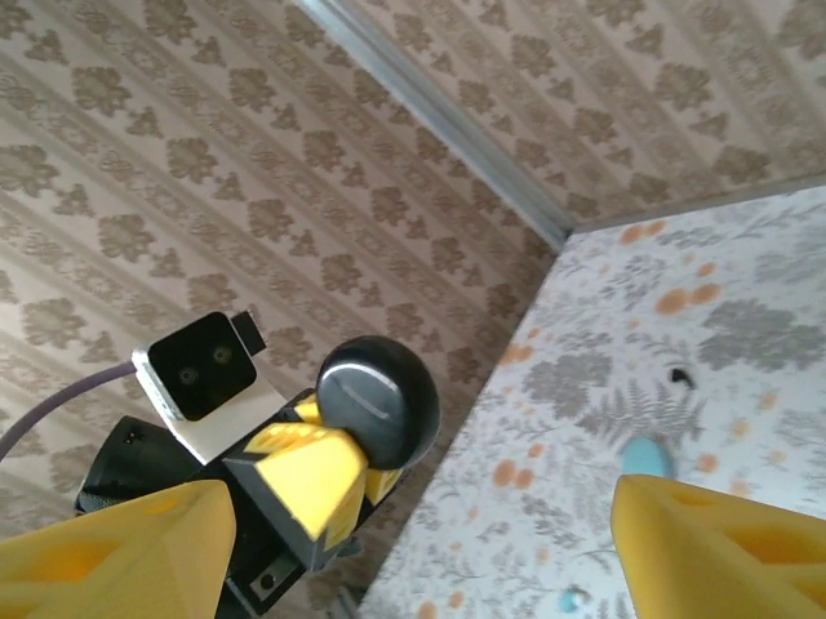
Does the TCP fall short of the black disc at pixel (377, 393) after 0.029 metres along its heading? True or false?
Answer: true
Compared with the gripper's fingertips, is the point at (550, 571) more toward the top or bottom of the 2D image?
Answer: bottom
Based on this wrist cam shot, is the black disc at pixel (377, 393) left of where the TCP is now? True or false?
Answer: true
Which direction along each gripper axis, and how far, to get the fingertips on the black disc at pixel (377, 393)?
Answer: left by 0.014 metres, down by 0.024 metres, forward by 0.070 metres
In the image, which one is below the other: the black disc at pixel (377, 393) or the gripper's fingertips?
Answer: the gripper's fingertips
